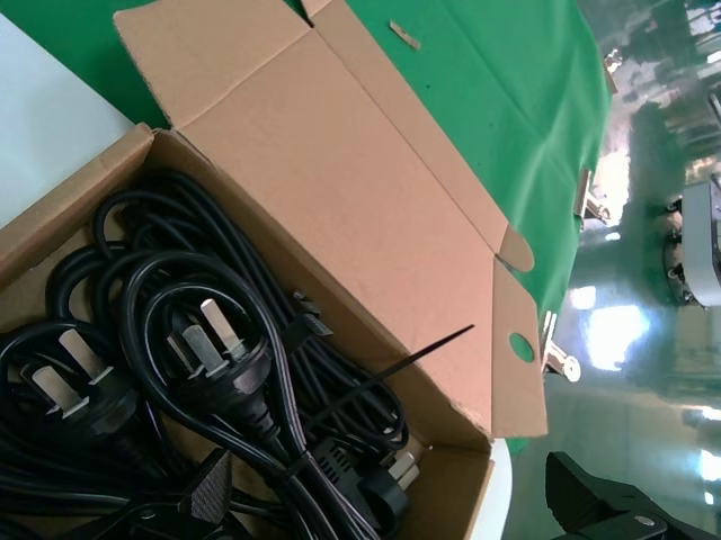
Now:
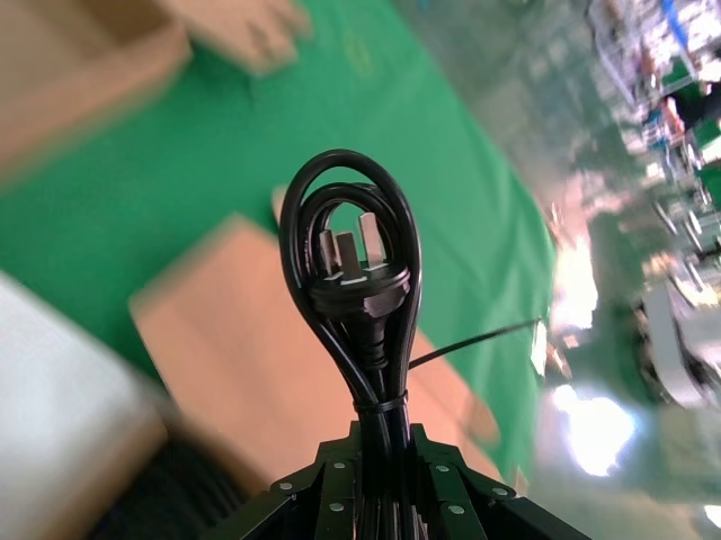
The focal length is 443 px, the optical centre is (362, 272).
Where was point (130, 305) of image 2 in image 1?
[120, 45]
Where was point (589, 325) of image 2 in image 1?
[618, 222]
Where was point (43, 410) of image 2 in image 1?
[19, 133]
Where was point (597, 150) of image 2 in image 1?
[655, 27]
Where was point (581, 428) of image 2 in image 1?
[598, 323]
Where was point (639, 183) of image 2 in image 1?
[696, 71]
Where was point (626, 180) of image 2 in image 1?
[682, 67]
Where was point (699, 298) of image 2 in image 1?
out of view
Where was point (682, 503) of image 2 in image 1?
[683, 402]
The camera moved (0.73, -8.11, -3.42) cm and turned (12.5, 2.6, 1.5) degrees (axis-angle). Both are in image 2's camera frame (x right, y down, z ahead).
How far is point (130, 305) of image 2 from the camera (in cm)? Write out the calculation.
Match in image 1: (120, 45)
Lens distortion: small
Corrected for the turn = (120, 45) rotated by (-12.5, -2.6, -1.5) degrees = (110, 158)
Disparity in y = 158 - 305 = -147 px
Pixels from centre = 158 - 272 = -114 px
Depth = (focal length × move down - pixels from centre × move ahead) / disparity = (443 × (-8.11) - (-114) × (-3.42)) / (-147) = (-3592.73 - 389.88) / (-147) = -3982.61 / (-147) = 27.1 cm
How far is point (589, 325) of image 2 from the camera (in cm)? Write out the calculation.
Match in image 1: (618, 222)
Lens distortion: small
Corrected for the turn = (618, 222) rotated by (-12.5, -2.6, -1.5) degrees = (591, 313)
Disparity in y = 313 - 325 = -12 px
Pixels from centre = 313 - 272 = 41 px
Depth = (focal length × move down - pixels from centre × move ahead) / disparity = (443 × (-8.11) - 41 × (-3.42)) / (-12) = (-3592.73 - (-140.22)) / (-12) = -3452.51 / (-12) = 287.7 cm
